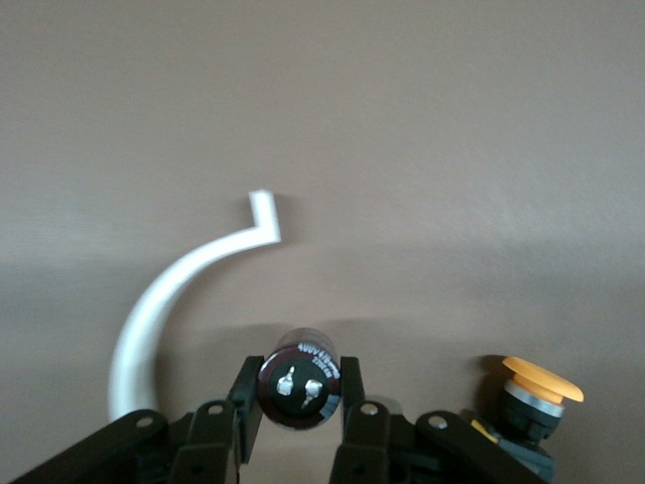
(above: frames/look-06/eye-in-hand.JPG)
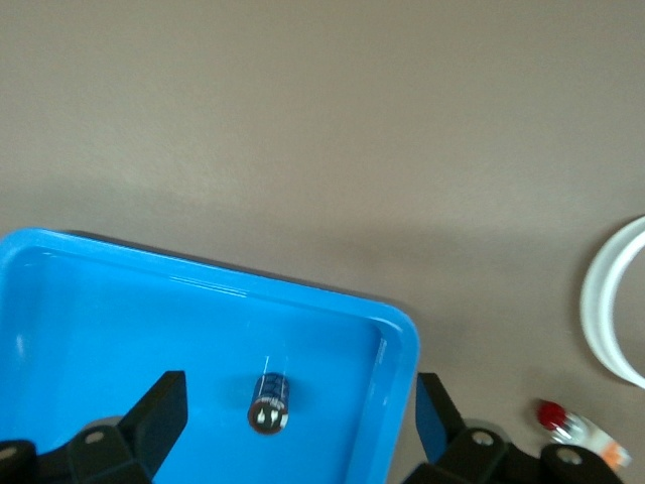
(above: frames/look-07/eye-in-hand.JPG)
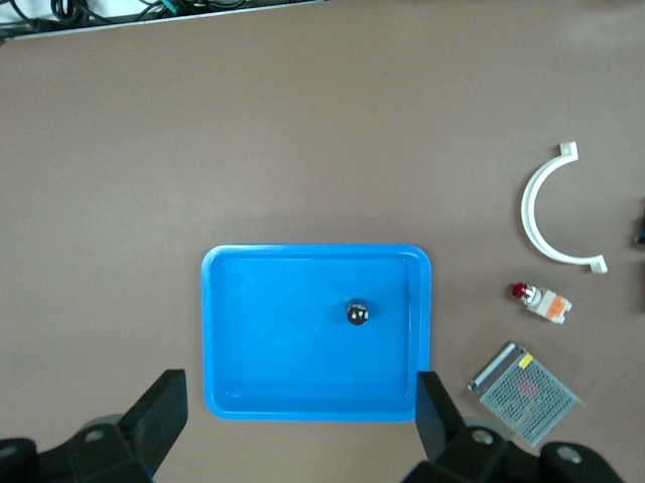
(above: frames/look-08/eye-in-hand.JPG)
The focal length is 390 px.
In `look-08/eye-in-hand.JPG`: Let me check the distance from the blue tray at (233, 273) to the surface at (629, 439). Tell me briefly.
66.3 centimetres or so.

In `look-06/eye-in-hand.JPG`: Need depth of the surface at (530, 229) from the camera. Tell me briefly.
Roughly 22.0 centimetres.

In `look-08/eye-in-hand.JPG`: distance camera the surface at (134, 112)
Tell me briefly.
Approximately 58.4 centimetres.

